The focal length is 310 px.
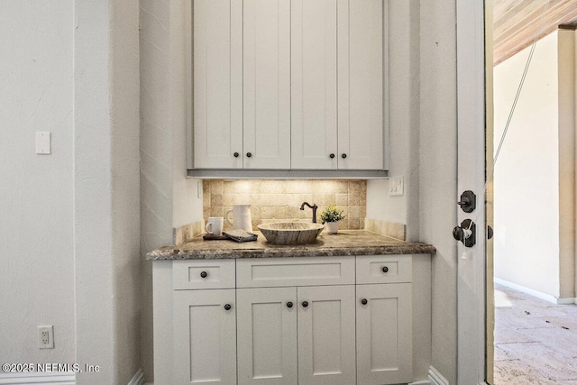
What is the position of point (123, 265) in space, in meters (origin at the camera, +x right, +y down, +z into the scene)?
(-0.84, 0.37, 1.56)

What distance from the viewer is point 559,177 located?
963mm

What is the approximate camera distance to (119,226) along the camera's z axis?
1.52m

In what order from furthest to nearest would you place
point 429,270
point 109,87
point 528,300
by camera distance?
point 429,270 > point 109,87 > point 528,300

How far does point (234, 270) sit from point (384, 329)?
87cm

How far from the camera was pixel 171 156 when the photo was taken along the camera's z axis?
67.0 inches

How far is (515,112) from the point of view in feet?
3.91

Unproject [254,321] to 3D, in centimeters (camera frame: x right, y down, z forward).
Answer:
(-18, 68, 161)

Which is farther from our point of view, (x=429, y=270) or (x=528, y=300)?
(x=429, y=270)

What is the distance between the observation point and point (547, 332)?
1077 mm

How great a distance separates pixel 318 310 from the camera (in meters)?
1.64

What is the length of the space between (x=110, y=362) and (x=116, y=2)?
1.76 meters

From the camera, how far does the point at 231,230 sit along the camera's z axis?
2.13 meters

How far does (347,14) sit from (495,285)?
5.81ft

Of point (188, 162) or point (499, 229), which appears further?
point (188, 162)

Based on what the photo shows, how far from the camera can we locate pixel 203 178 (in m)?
1.91

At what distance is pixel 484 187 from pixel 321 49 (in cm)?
127

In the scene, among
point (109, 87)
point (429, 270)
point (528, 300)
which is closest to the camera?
point (528, 300)

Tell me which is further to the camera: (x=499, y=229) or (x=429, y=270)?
(x=429, y=270)

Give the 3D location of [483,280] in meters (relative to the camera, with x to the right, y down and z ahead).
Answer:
(0.88, 0.40, 1.37)

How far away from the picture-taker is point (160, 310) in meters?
1.59

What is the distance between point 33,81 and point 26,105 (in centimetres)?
14

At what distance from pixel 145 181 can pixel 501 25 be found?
1870 millimetres
